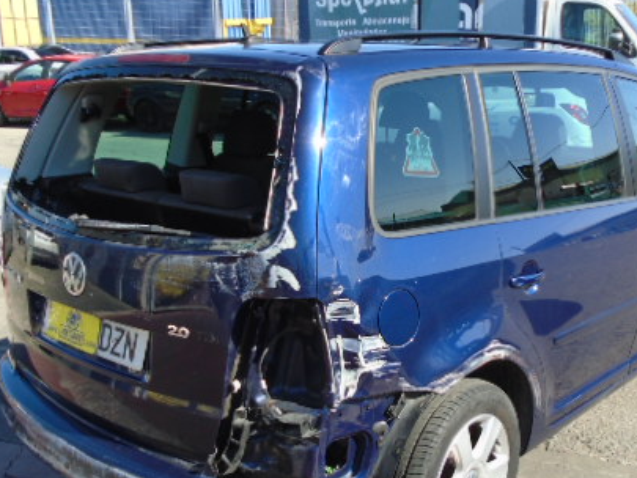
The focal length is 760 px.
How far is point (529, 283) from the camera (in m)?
2.22
